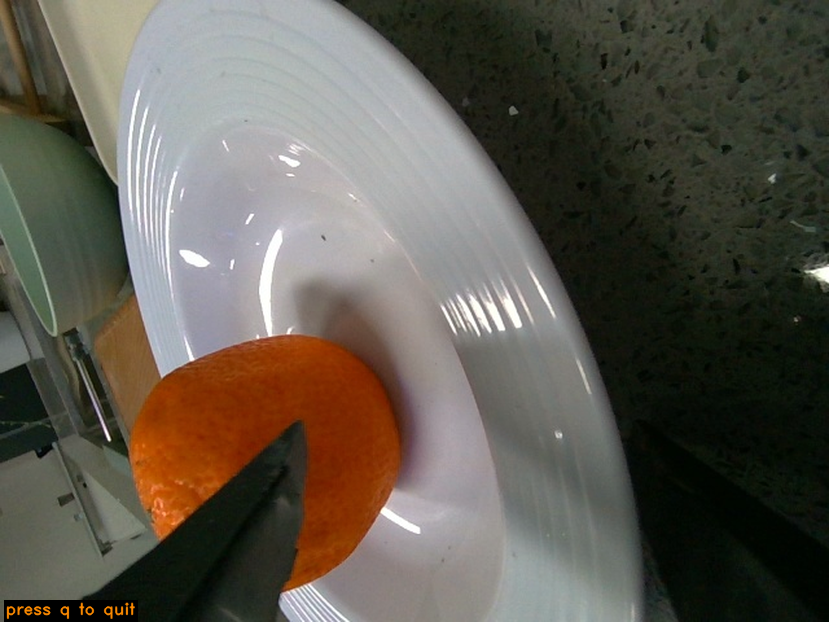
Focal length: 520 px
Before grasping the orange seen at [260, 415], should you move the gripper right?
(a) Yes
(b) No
b

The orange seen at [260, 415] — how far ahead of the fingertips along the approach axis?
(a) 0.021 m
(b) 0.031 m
a

